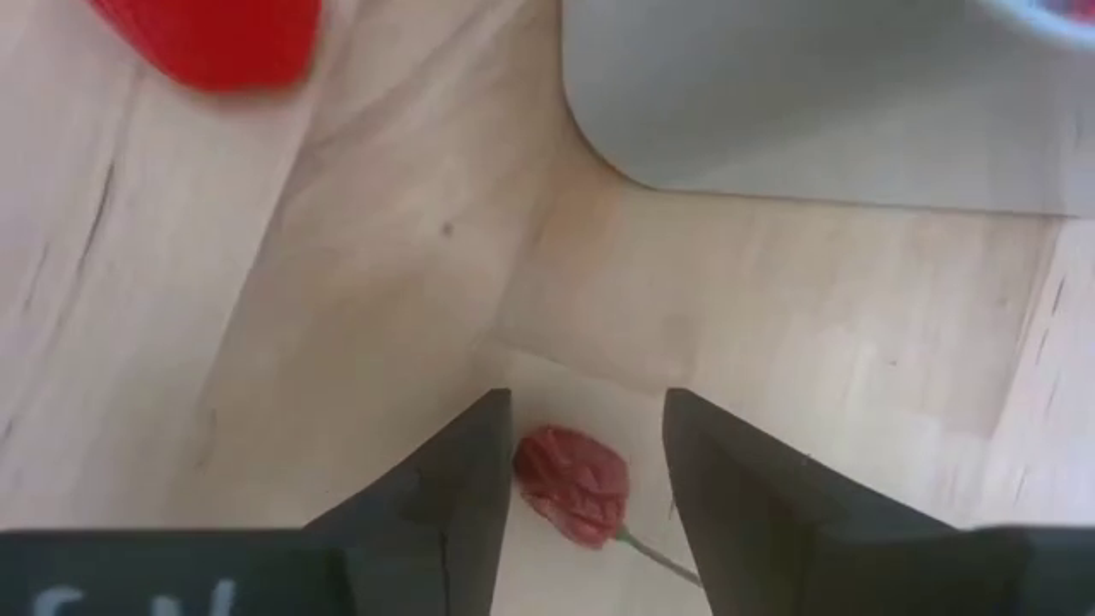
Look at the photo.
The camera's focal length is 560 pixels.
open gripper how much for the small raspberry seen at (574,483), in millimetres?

19 mm

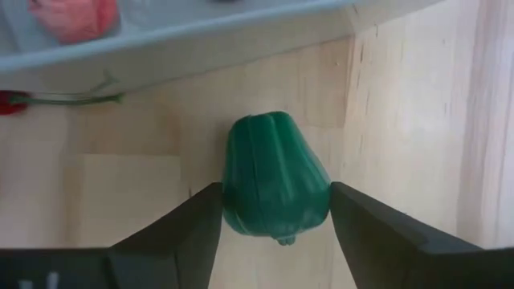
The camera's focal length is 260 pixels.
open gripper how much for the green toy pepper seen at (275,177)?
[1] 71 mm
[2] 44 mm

2

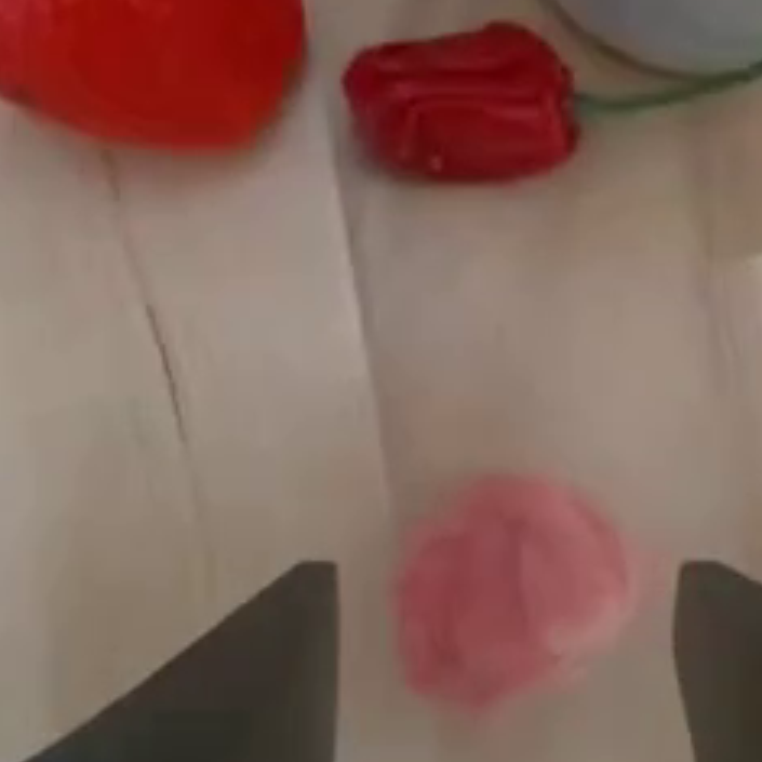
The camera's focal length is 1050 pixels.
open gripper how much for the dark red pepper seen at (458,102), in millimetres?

18 mm

